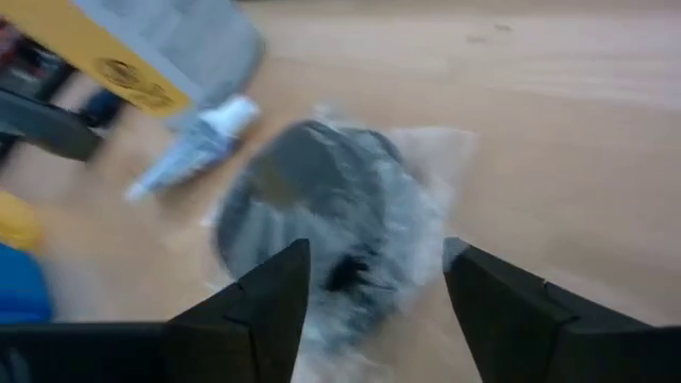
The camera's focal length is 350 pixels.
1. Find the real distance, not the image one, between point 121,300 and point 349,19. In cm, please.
24.0
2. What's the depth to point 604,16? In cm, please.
14.1
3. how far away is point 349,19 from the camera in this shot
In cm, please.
23.9
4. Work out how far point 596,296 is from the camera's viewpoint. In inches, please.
3.9
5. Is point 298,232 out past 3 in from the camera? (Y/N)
Y
